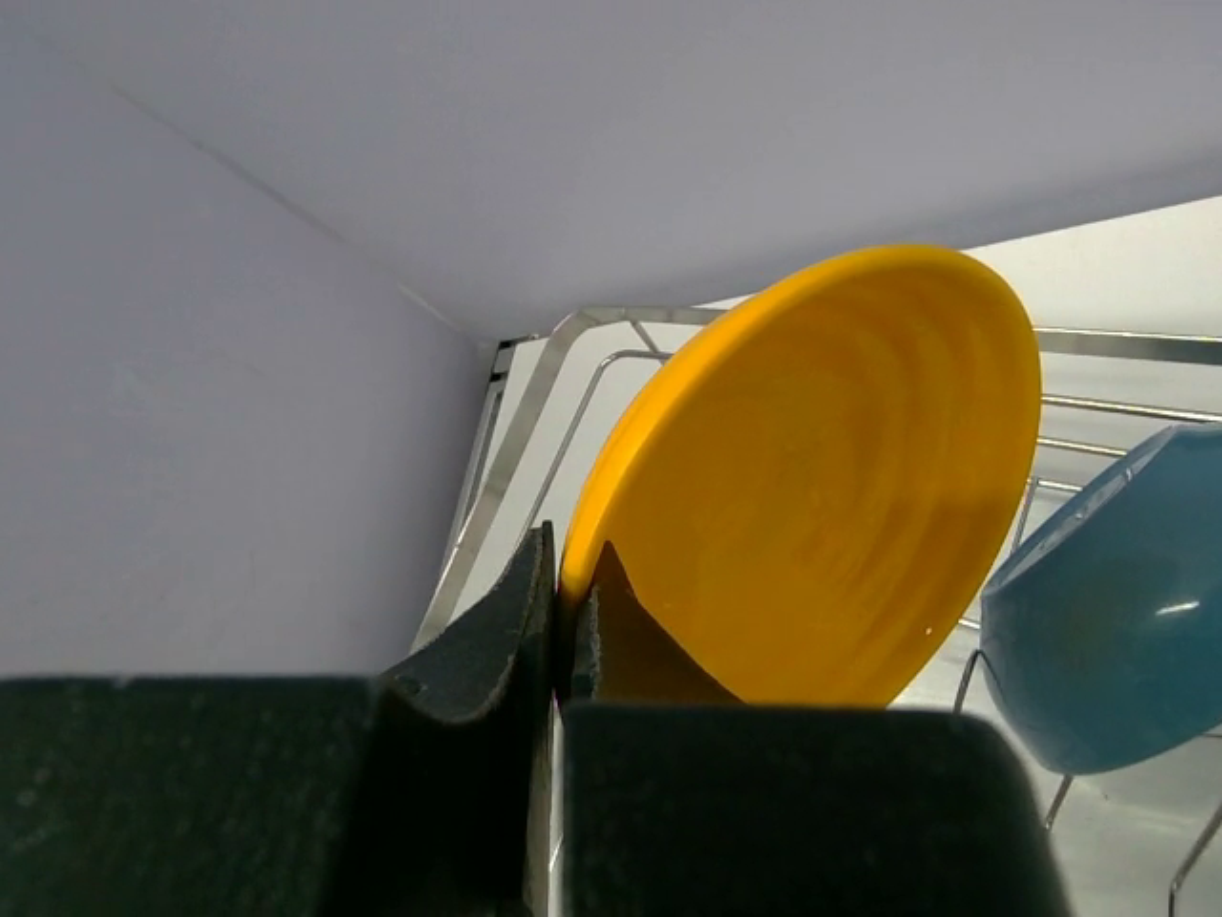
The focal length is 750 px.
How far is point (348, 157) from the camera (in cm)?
43.7
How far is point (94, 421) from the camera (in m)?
0.406
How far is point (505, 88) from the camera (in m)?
0.360
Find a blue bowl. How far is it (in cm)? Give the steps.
Pixel: (1100, 616)
Edges: (1101, 474), (1101, 770)
Apparent size = 770 − 474 = 296 px
Physical size ≈ 7.7 cm
Depth = focal length × physical size ÷ apparent size = 750 × 7.7 ÷ 296 = 19.5 cm
